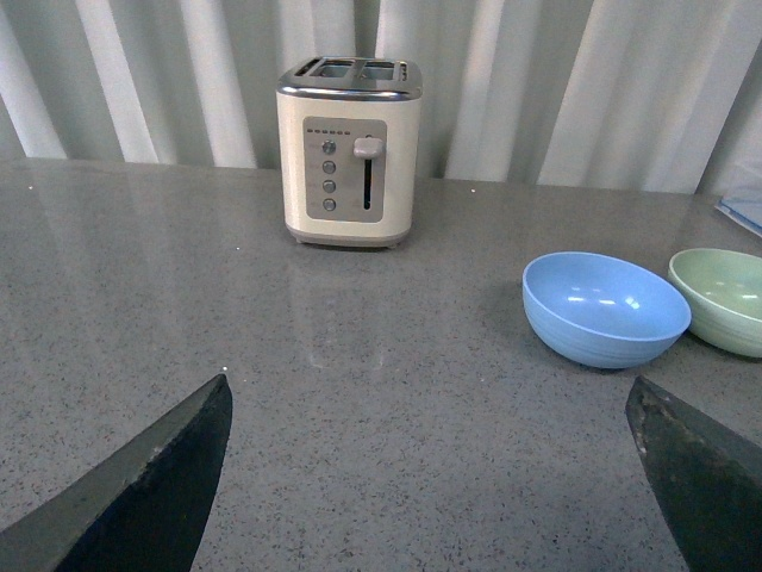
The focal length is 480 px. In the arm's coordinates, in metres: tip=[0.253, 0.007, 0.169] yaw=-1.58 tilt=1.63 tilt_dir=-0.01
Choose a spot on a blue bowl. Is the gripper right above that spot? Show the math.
Blue bowl: at (599, 309)
Where the gripper would land: below the image
Gap right in the image: about 0.205 m
Gap up in the image: about 0.317 m
Image right, in the arm's axes = (cos(yaw), sin(yaw)) = (cos(-1.58), sin(-1.58)) = (-0.009, -1.000)
Image up, in the arm's axes = (-sin(yaw), cos(yaw)) = (1.000, -0.009)
Move = gap right * image right + gap up * image up = 0.205 * (-0.009, -1.000) + 0.317 * (1.000, -0.009) = (0.315, -0.208) m
New position = tip + move = (0.253, 0.007) + (0.315, -0.208) = (0.568, -0.201) m
Length of the move = sqrt(0.315^2 + (-0.208)^2) = 0.377 m
Lined up (within 0.02 m)? 0.377 >= 0.02, so no
